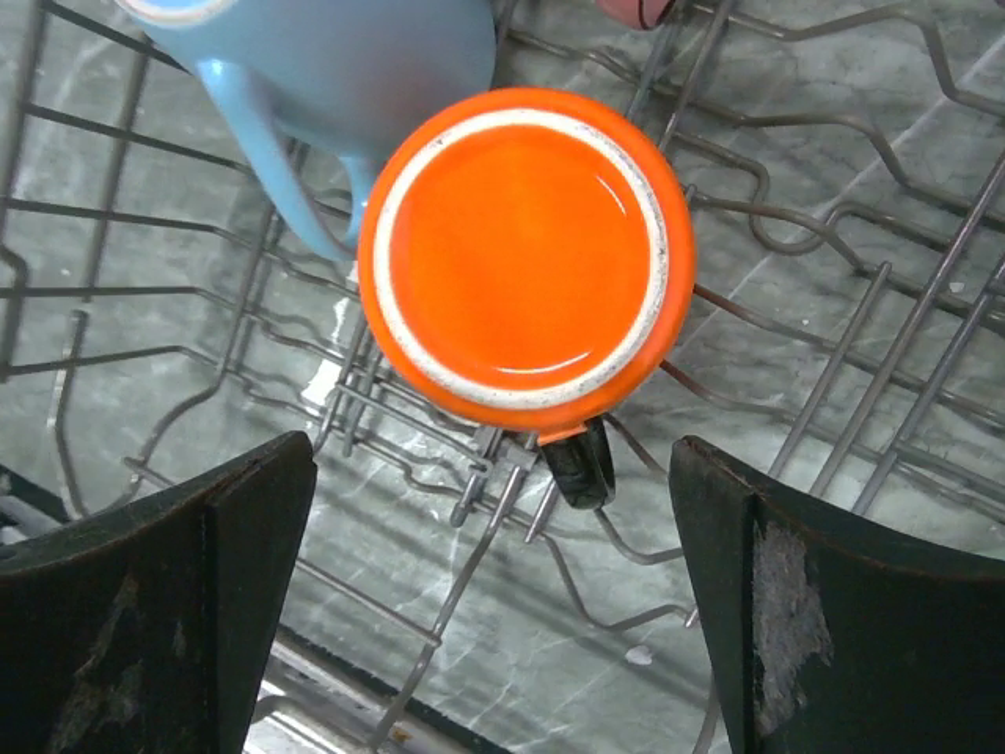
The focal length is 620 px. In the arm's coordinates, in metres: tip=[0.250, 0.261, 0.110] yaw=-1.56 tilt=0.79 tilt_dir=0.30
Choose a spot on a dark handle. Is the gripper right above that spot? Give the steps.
Dark handle: pixel (581, 467)
Going straight down, the gripper lands at: (506, 438)
Error right in the picture ≈ 0.016 m
Error up in the picture ≈ -0.012 m
Picture right, in the arm's axes = (cos(yaw), sin(yaw)) = (cos(-1.56), sin(-1.56)) = (0.011, -1.000)
Picture up, in the arm's axes = (-sin(yaw), cos(yaw)) = (1.000, 0.011)
Move = error right · picture right + error up · picture up = 0.016 · (0.011, -1.000) + (-0.012) · (1.000, 0.011) = (-0.012, -0.016) m
Target = tip + move = (0.250, 0.261) + (-0.012, -0.016) = (0.238, 0.245) m
Length of the move = √((-0.012)² + (-0.016)²) = 0.02000 m
Lined up (within 0.02 m)? 0.02000 ≥ 0.02, so no
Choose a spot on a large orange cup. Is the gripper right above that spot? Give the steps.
Large orange cup: pixel (523, 256)
Going straight down, the gripper lands at: (506, 438)
Error right in the picture ≈ 0.003 m
Error up in the picture ≈ 0.044 m
Picture right, in the arm's axes = (cos(yaw), sin(yaw)) = (cos(-1.56), sin(-1.56)) = (0.011, -1.000)
Picture up, in the arm's axes = (-sin(yaw), cos(yaw)) = (1.000, 0.011)
Move = error right · picture right + error up · picture up = 0.003 · (0.011, -1.000) + 0.044 · (1.000, 0.011) = (0.044, -0.003) m
Target = tip + move = (0.250, 0.261) + (0.044, -0.003) = (0.294, 0.258) m
Length of the move = √(0.044² + (-0.003)²) = 0.044 m
Lined up (within 0.02 m)? 0.044 ≥ 0.02, so no
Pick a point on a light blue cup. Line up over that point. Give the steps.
Light blue cup: pixel (338, 63)
Going straight down, the gripper lands at: (506, 438)
Error right in the picture ≈ -0.049 m
Error up in the picture ≈ 0.096 m
Picture right, in the arm's axes = (cos(yaw), sin(yaw)) = (cos(-1.56), sin(-1.56)) = (0.011, -1.000)
Picture up, in the arm's axes = (-sin(yaw), cos(yaw)) = (1.000, 0.011)
Move = error right · picture right + error up · picture up = -0.049 · (0.011, -1.000) + 0.096 · (1.000, 0.011) = (0.095, 0.050) m
Target = tip + move = (0.250, 0.261) + (0.095, 0.050) = (0.345, 0.311) m
Length of the move = √(0.095² + 0.050²) = 0.107 m
Lined up before moving (within 0.02 m)? 0.107 ≥ 0.02, so no
